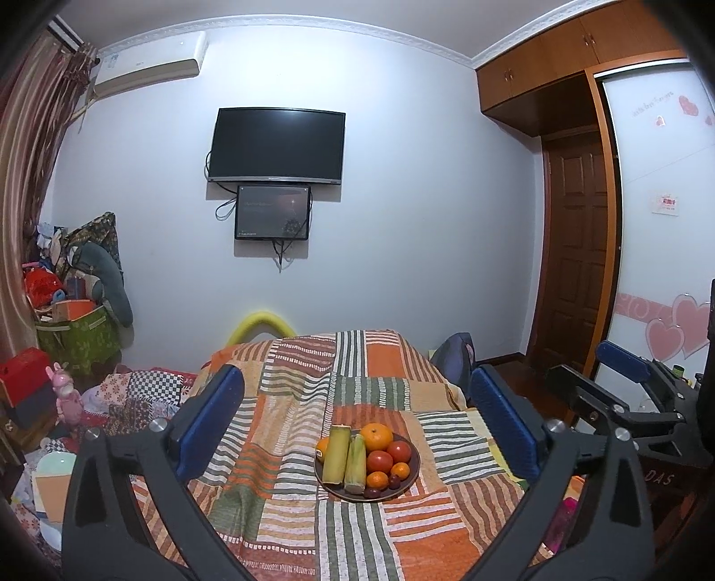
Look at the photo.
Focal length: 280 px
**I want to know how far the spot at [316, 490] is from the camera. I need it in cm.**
approximately 36.3 cm

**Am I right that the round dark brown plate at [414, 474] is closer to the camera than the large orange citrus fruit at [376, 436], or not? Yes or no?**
yes

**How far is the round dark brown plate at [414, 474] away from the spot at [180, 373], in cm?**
approximately 87.1 cm

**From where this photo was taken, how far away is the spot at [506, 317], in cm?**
approximately 201.0 cm

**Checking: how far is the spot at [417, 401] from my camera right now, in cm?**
approximately 67.0 cm

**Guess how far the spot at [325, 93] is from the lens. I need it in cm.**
approximately 131.9 cm

